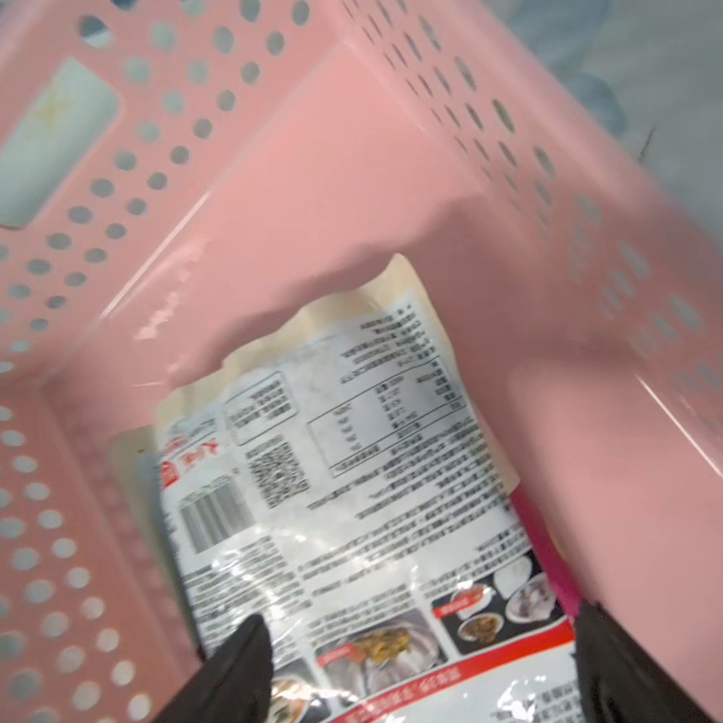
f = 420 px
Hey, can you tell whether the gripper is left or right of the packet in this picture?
right
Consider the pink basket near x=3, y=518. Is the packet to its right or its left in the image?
right
